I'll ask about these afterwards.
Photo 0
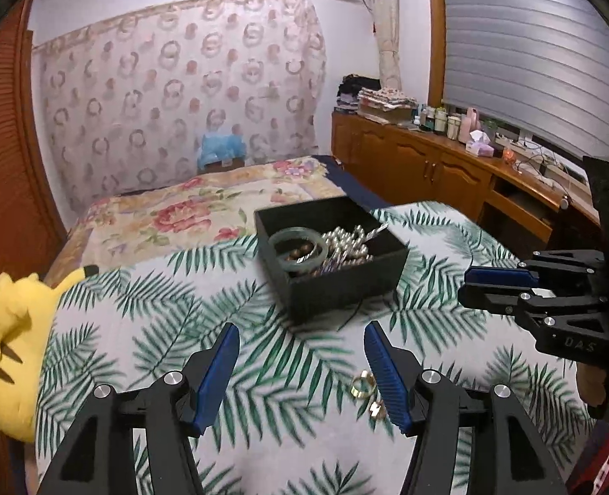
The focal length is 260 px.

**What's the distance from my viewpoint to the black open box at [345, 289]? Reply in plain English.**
It's about 23.7 centimetres away.

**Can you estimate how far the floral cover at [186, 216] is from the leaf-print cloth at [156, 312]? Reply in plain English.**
roughly 84.9 centimetres

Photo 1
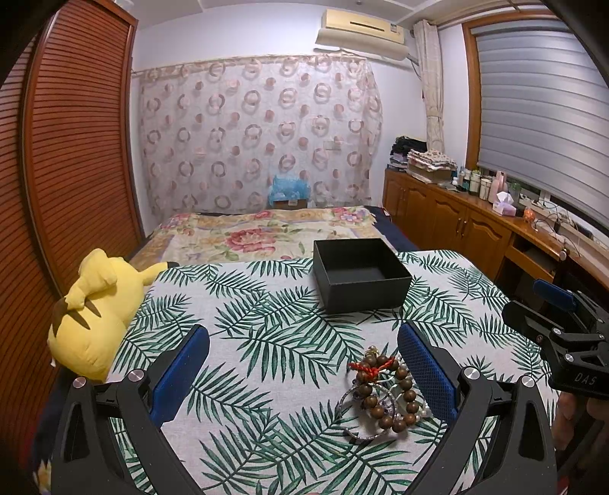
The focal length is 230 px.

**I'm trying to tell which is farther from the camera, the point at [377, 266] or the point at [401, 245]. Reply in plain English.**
The point at [401, 245] is the more distant one.

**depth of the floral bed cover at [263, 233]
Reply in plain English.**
About 126.8 centimetres.

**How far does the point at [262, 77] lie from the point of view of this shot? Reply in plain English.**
157.3 centimetres from the camera.

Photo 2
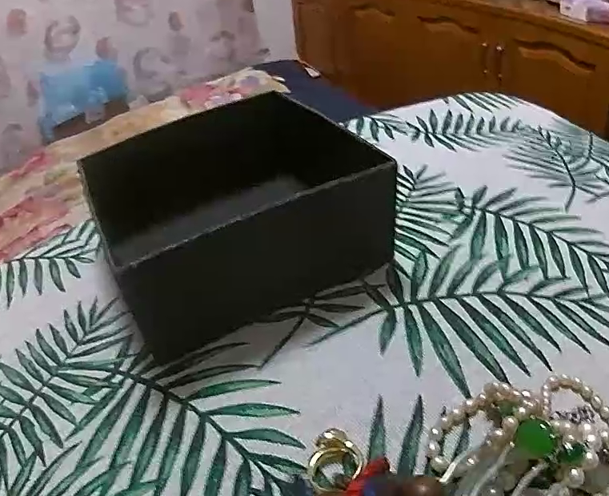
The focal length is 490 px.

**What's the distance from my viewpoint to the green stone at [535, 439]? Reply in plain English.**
It's about 13.6 centimetres away.

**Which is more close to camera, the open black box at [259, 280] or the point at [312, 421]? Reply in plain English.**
The nearer one is the point at [312, 421].

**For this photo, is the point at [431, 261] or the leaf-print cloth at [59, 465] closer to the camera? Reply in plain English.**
The leaf-print cloth at [59, 465] is nearer the lens.

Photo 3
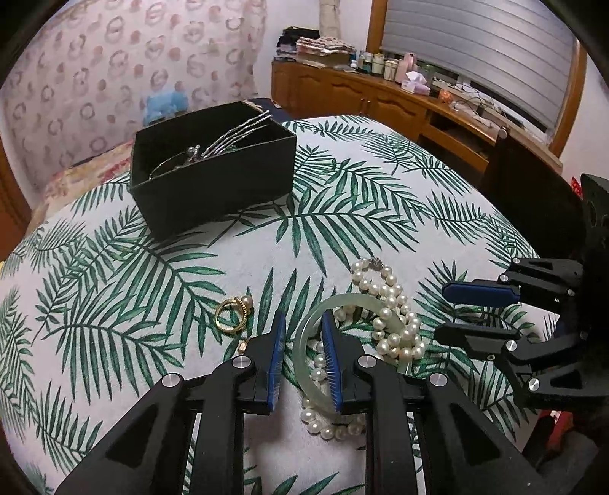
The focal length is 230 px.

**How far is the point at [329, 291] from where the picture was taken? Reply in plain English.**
The depth is 15.2 centimetres.

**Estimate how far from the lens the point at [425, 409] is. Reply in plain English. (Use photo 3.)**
That's 6.0 centimetres.

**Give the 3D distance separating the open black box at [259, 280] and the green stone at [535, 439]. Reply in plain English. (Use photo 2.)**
Roughly 12.7 centimetres.

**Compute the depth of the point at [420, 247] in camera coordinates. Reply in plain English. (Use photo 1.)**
Looks like 177.4 centimetres.

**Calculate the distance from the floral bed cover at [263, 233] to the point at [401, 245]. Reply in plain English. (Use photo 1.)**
75.2 centimetres

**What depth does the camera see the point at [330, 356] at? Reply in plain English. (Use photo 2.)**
Close to 20.3 centimetres.

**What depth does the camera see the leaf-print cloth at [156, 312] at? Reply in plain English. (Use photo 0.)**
Around 24.0 centimetres.

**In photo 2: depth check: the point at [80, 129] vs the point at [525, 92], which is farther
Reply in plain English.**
It's the point at [80, 129].

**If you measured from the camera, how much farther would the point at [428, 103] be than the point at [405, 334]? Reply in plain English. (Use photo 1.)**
Looks like 148.7 centimetres.

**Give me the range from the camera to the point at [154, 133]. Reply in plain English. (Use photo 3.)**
About 18.4 centimetres from the camera.

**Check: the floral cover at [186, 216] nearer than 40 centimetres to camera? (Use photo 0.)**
No

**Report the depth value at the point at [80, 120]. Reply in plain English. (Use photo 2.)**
171.9 centimetres, roughly.

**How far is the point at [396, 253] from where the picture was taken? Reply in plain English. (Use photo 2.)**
Looks like 25.4 centimetres.

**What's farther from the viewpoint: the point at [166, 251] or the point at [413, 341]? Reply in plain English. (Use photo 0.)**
The point at [166, 251] is more distant.

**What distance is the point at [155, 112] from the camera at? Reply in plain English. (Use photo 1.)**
It's about 150.2 centimetres away.

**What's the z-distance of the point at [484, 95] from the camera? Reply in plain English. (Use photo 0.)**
Looks like 117.7 centimetres.

